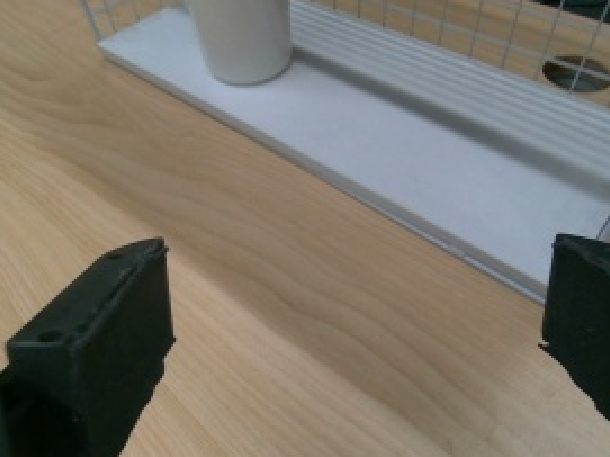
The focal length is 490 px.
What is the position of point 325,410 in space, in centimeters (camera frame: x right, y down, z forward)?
(0.9, 8.3, 22.3)

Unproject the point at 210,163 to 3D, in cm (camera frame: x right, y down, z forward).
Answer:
(-6.3, -4.4, 32.8)

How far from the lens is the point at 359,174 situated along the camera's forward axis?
0.288 m

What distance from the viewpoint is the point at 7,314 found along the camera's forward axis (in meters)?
0.261

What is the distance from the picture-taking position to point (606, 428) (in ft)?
0.691

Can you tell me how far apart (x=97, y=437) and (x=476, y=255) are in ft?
0.738

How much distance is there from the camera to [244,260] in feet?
0.911

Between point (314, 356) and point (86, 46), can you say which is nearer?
point (314, 356)

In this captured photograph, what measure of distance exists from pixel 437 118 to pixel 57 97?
290 mm

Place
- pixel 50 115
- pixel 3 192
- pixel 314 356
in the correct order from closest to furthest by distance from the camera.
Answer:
pixel 314 356, pixel 3 192, pixel 50 115

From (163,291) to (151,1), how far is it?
0.471m

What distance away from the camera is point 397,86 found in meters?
0.337

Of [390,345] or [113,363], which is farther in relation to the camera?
[390,345]

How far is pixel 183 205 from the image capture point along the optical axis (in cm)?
30.5

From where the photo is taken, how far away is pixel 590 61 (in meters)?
0.374

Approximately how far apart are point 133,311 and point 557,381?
214 millimetres

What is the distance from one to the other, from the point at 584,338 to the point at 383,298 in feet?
0.573

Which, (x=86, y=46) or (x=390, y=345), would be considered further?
(x=86, y=46)

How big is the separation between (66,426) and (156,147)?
0.296m

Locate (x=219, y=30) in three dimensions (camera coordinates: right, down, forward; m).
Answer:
(-0.055, -0.127, 0.315)

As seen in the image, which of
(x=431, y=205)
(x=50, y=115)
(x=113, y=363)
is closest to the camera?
(x=113, y=363)

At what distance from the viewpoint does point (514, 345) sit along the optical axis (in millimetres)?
237

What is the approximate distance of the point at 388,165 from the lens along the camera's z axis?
290 millimetres
